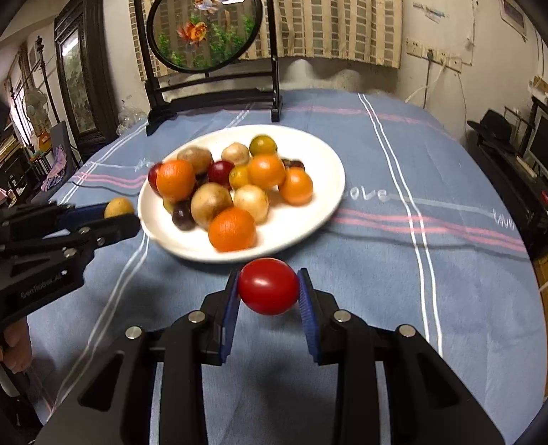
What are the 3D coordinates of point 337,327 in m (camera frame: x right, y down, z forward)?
(0.024, 0.040, 0.073)

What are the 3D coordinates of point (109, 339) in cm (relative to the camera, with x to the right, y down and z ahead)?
(-15.8, 11.4, 14.5)

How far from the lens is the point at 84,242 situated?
89 mm

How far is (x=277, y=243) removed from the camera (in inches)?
6.89

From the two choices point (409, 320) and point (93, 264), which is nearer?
point (409, 320)

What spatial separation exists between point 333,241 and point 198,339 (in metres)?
0.167

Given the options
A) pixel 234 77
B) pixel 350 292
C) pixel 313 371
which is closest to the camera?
pixel 313 371

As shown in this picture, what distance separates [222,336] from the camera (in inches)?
2.81

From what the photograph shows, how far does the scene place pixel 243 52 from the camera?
387mm

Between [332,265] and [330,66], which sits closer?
[332,265]

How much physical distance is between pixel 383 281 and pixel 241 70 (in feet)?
3.766

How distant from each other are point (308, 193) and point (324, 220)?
4.9 centimetres

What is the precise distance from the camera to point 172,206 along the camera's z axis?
0.233 m

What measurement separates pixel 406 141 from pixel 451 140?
0.171 metres

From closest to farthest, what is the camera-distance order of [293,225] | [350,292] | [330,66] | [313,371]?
[313,371] → [350,292] → [293,225] → [330,66]

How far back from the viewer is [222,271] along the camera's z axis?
19.7 cm

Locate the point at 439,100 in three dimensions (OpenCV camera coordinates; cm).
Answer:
(87.5, -63.6, 76.5)

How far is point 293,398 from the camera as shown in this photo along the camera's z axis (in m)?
0.118

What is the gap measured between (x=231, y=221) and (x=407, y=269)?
169 millimetres

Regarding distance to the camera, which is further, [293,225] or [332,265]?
[293,225]

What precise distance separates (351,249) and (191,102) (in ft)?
1.748

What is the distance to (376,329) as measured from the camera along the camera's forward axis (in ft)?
0.245

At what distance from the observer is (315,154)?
0.286 metres
